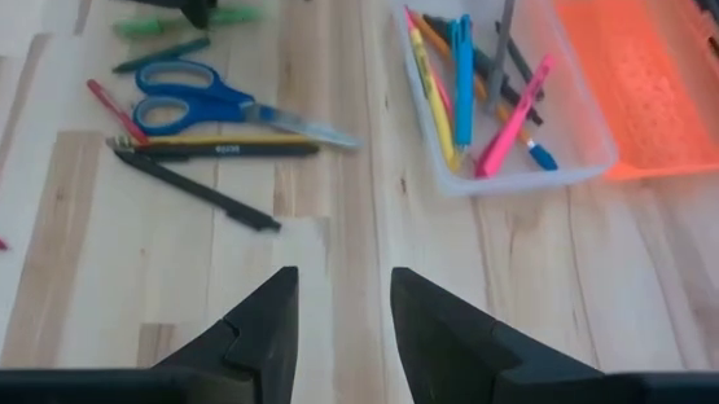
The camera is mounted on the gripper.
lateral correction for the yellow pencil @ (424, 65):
right
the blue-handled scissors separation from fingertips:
11 inches
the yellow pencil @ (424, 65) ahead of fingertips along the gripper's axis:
11 inches
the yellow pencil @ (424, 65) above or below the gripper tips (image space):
above
